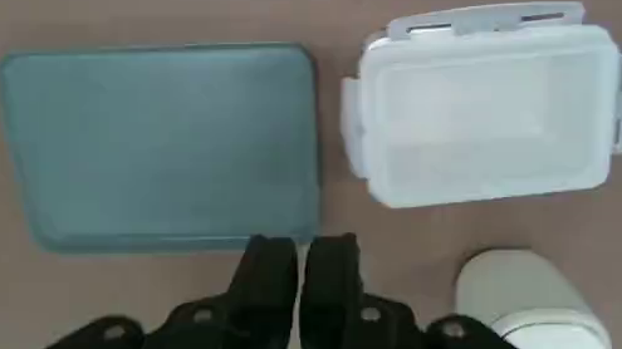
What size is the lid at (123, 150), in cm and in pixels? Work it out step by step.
Actual size ≈ 35.1 cm
Opposite edges: (12, 155), (316, 142)
Size in pixels = √((316 − 12)² + (155 − 142)²) = 304 px
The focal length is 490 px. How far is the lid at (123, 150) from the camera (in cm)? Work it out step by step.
Distance from the camera = focal length × actual size / size in pixels = 490 × 35.1 / 304 = 56.6 cm
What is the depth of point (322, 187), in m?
0.573
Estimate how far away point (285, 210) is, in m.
0.574
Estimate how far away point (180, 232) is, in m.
0.579
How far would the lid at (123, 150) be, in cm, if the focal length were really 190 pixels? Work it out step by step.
Distance from the camera = focal length × actual size / size in pixels = 190 × 35.1 / 304 = 21.9 cm
